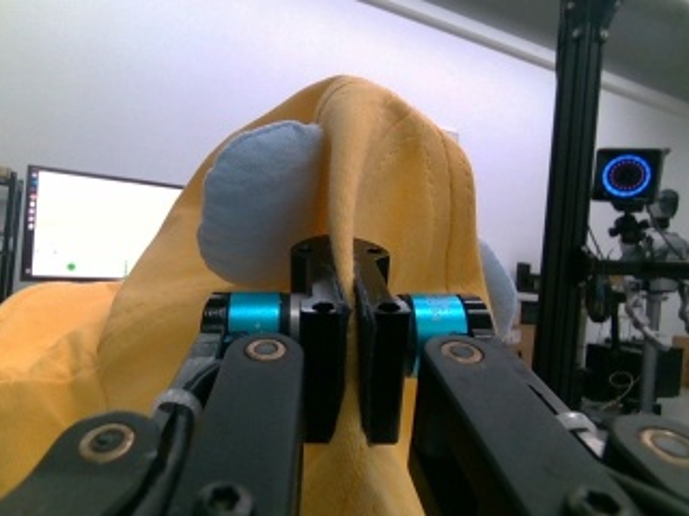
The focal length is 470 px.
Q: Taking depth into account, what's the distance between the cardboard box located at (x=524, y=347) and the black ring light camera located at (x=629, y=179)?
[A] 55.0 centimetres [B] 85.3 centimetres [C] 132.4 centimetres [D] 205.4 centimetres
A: [D]
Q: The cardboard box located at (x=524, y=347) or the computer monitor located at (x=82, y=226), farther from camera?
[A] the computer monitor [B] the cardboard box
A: [B]
